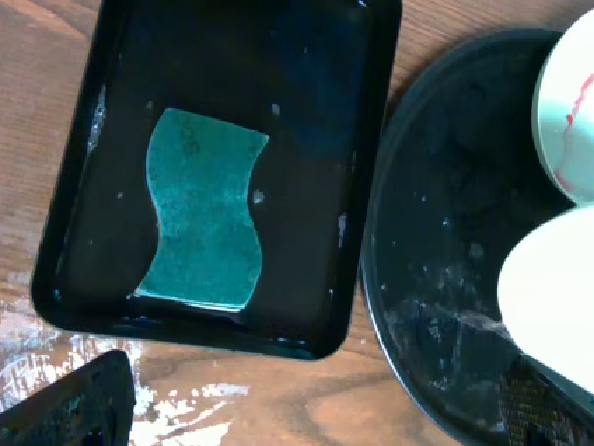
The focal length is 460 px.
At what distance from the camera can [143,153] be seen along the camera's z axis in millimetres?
304

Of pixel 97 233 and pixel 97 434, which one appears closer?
pixel 97 434

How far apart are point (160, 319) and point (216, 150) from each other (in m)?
0.117

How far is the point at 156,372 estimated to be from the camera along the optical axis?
305 millimetres

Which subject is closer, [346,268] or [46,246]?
[46,246]

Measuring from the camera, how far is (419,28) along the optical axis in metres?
0.366

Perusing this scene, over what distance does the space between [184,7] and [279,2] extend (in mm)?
69

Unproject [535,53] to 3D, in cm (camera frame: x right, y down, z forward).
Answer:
(20.9, -14.8, 38.3)

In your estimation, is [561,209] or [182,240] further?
[561,209]

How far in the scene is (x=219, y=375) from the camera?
0.315m

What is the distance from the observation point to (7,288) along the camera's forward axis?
284mm

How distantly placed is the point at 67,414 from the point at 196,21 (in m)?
0.296

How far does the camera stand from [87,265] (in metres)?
0.293

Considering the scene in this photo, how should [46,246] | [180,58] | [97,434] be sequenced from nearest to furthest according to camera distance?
[97,434] < [46,246] < [180,58]

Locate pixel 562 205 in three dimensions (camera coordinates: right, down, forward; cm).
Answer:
(23.6, -1.6, 39.1)

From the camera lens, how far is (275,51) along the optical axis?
329 millimetres

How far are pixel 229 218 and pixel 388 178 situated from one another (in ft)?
0.405

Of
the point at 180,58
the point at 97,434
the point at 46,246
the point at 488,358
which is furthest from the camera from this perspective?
the point at 488,358

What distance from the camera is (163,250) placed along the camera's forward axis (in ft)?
0.983

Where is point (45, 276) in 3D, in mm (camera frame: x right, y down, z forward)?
(-151, 32, 280)

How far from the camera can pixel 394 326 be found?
34.2cm

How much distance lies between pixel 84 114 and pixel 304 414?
250 millimetres
